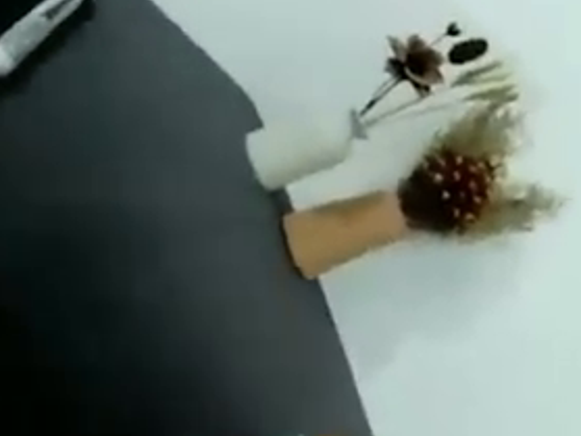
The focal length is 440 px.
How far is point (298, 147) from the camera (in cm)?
49.5
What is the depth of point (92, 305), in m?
0.151
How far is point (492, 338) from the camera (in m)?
0.624
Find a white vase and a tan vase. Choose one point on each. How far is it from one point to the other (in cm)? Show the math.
White vase: pixel (309, 144), depth ≈ 49.2 cm
Tan vase: pixel (327, 234), depth ≈ 51.5 cm
Difference across the image ≈ 10.4 cm
Depth difference = 51.5 − 49.2 = 2.3 cm
Distance = √(difference across the image² + depth difference²) = √(10.4² + 2.3²) = 10.7 cm
